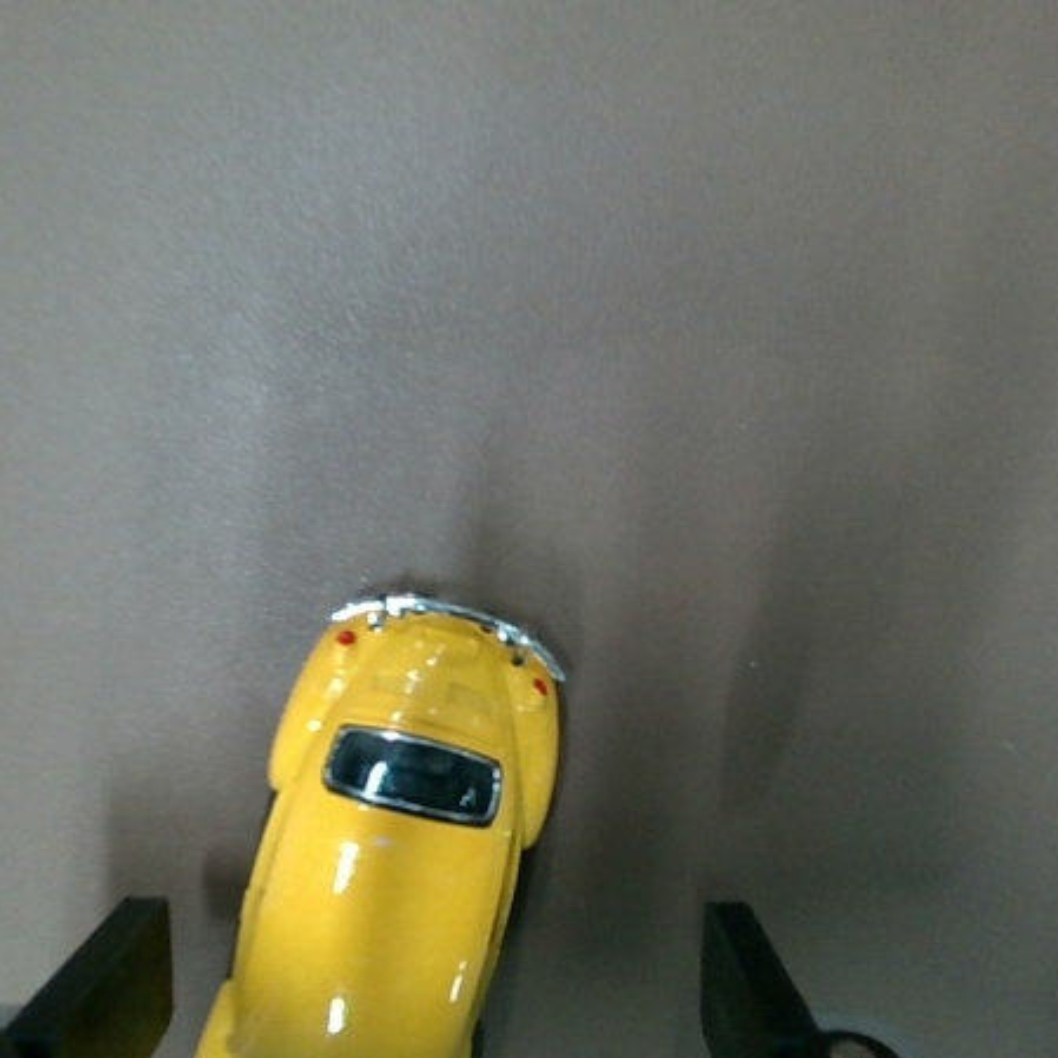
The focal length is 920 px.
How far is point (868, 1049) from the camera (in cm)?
10.4
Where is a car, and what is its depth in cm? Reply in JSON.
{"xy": [413, 752], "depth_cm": 12.4}
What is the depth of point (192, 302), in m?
0.145
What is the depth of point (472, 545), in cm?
15.0
